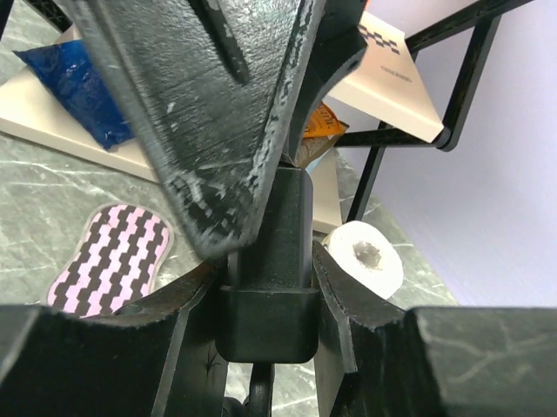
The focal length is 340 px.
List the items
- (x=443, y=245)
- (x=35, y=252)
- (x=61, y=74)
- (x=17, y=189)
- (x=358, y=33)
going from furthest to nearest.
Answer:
(x=443, y=245) → (x=61, y=74) → (x=17, y=189) → (x=35, y=252) → (x=358, y=33)

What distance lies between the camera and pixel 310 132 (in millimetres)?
519

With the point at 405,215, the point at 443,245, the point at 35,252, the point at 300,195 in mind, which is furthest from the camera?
the point at 405,215

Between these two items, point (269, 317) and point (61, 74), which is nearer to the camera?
point (269, 317)

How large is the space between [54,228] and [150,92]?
0.36 metres

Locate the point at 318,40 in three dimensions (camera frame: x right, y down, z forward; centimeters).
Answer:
(1.6, -8.1, 16.5)

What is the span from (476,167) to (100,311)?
1.719ft

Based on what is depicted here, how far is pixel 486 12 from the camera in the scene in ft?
1.19

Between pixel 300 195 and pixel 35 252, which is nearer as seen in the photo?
pixel 300 195

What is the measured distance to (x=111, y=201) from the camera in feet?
1.32

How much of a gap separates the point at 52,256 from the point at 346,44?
340mm

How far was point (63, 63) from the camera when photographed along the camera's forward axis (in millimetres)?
427

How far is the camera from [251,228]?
6.8cm

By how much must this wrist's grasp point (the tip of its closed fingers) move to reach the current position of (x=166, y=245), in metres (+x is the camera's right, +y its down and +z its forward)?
(-0.129, 0.026, 0.238)

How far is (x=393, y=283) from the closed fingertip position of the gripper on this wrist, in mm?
278

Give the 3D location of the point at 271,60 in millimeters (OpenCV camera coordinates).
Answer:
(-3, -29, 69)

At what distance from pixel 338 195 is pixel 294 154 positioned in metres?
0.44

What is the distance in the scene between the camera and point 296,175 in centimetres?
9.0

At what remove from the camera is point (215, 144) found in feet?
0.22

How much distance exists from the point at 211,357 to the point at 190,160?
2.33 inches

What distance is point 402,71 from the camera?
0.42m

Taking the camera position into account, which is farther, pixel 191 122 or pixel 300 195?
pixel 300 195

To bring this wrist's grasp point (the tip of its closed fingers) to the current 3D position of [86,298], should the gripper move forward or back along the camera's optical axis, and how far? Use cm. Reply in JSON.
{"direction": "forward", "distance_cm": 16.1}

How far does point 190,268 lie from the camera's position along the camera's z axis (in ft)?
1.30

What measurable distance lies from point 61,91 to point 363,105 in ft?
1.19

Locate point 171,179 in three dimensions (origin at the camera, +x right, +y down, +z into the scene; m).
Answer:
(-0.022, -0.005, 0.065)

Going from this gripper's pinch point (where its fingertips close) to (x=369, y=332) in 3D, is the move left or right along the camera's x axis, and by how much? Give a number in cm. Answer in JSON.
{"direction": "right", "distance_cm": 1.6}
